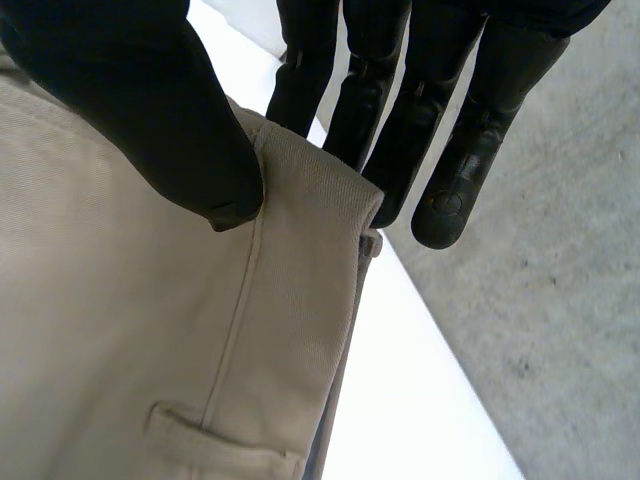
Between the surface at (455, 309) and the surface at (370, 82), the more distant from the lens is the surface at (455, 309).
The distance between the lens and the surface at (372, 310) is 0.46 m.
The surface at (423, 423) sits 0.39 m from the camera.
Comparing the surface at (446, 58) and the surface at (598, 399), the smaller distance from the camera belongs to the surface at (446, 58).
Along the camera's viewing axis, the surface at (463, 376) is 0.54 m out.
